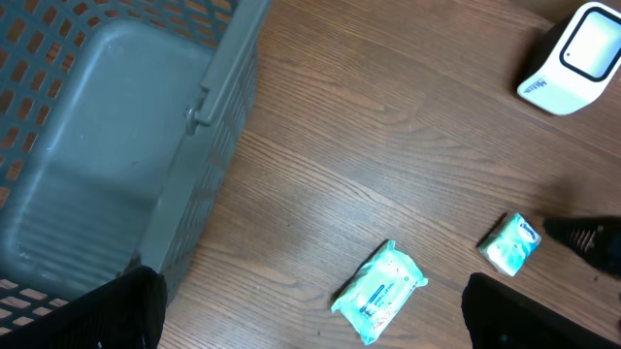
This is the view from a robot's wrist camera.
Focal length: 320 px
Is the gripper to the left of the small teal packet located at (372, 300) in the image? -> Yes.
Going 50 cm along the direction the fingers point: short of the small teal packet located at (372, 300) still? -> No.
